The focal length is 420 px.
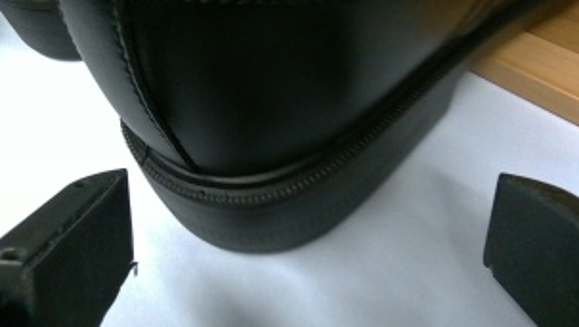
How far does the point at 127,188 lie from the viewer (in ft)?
0.28

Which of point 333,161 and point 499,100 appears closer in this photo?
point 333,161

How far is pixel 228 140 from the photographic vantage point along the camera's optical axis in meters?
0.09

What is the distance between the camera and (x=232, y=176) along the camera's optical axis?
10.1cm

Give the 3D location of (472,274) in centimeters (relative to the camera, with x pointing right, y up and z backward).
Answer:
(5.1, -3.1, -12.0)

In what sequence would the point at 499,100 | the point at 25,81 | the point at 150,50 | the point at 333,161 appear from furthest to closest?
1. the point at 25,81
2. the point at 499,100
3. the point at 333,161
4. the point at 150,50

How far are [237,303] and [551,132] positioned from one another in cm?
11.5

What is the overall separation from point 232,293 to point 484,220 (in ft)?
0.26

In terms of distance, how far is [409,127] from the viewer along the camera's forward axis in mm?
125

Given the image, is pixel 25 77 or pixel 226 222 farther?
pixel 25 77

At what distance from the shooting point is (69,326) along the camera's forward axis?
6.4 cm

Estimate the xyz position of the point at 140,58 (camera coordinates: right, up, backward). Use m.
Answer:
(-0.028, 0.019, -0.075)

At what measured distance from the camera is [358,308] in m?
0.12

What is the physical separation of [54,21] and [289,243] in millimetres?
138

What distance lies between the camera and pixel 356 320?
11.6 centimetres

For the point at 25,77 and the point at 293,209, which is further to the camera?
the point at 25,77

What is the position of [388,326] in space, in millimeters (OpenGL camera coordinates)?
(27, -44, -114)

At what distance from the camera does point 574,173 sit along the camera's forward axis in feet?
0.44

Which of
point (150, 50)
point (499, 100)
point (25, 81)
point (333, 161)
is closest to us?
point (150, 50)

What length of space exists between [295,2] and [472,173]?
0.305ft

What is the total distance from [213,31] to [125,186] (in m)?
0.04

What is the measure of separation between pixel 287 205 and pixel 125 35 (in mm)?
55

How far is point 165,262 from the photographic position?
12.9 centimetres
